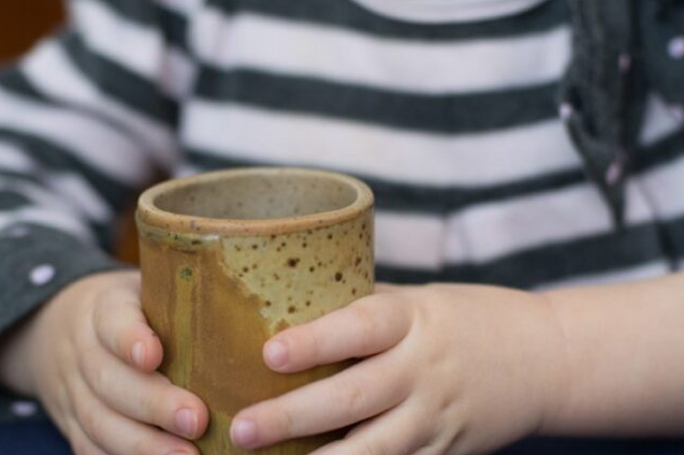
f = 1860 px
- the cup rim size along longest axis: 0.075 m.
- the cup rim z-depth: 0.581 m.
